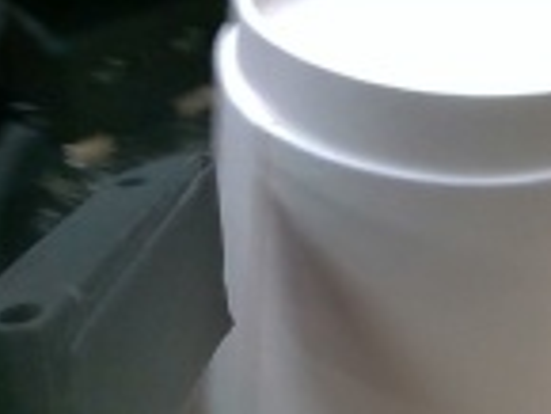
distance camera the spot at (530, 24) 0.108 meters.
Measure how far the spot at (298, 165) and the spot at (530, 24) are from each other. 0.039 meters.
what is distance of the spot at (533, 362) to the camera 0.102 meters.
Which is closer to the camera if you compare the spot at (298, 165) and the spot at (248, 377)? The spot at (298, 165).
I'm wondering how far the spot at (340, 180) is from the spot at (533, 362). 0.035 meters.
